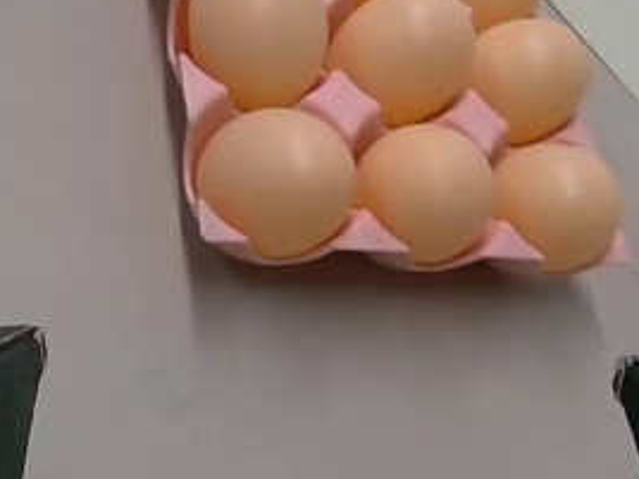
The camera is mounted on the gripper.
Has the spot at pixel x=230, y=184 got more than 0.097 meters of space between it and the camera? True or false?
true
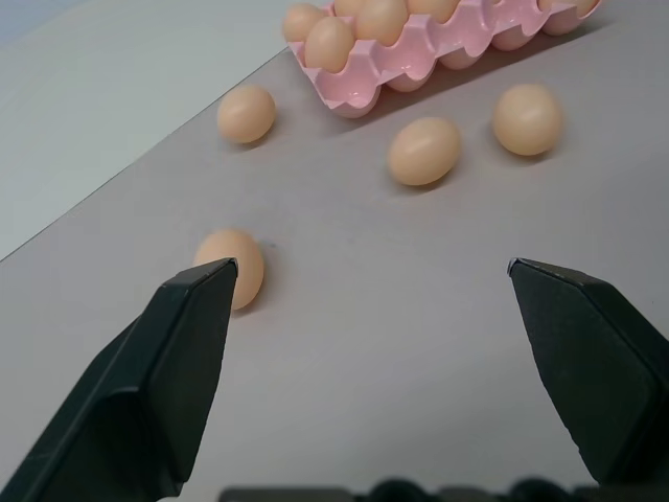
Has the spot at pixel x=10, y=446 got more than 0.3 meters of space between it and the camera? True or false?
false
